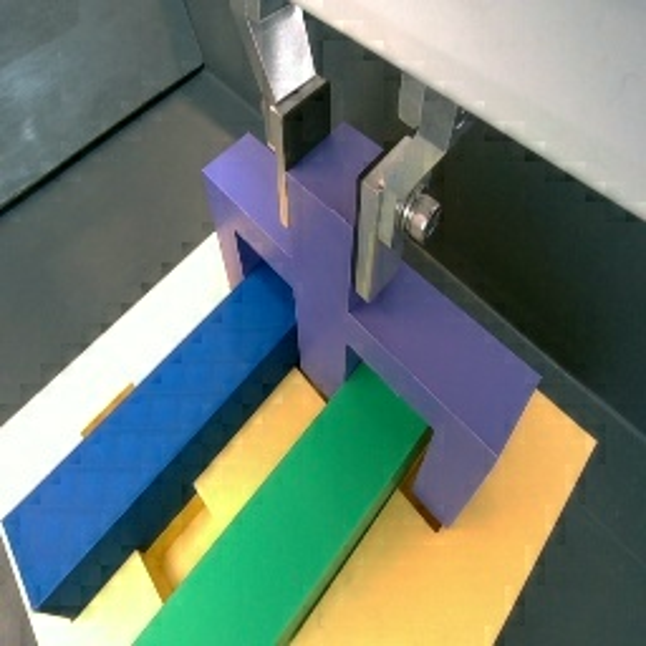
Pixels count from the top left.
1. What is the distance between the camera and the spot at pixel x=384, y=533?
18.0 centimeters
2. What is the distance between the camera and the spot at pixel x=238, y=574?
15.3 centimeters
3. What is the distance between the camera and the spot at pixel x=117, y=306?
31.7 centimeters
